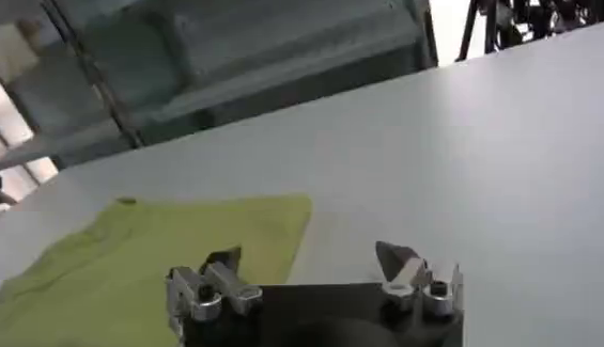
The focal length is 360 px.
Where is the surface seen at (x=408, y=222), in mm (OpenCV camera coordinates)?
(79, 36, 260)

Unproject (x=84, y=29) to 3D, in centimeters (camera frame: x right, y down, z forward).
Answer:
(-63.9, -42.4, 104.1)

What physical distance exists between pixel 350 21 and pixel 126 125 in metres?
0.855

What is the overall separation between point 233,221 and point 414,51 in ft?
3.804

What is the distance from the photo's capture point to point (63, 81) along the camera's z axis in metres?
1.632

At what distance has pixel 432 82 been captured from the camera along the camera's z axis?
0.459 meters

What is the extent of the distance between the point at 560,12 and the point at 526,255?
112.0 cm

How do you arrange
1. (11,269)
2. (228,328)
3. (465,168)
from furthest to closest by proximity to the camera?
(11,269) → (465,168) → (228,328)

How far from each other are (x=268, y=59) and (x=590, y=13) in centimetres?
95.9

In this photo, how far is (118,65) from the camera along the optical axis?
1.307 meters

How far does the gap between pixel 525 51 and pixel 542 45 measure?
21 millimetres

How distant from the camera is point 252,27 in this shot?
4.475 feet

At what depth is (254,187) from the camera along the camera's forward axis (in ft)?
1.271

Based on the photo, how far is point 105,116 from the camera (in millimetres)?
1495

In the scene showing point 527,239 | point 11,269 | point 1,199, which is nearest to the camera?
point 527,239

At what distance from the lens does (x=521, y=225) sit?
222 mm

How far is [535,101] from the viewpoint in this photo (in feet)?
1.102

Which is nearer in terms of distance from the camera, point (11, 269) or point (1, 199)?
point (11, 269)

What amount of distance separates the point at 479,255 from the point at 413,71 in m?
1.222

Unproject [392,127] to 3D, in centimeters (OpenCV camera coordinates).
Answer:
(10.0, -5.1, 39.2)

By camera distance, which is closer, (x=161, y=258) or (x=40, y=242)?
(x=161, y=258)

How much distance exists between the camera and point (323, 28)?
4.353 feet
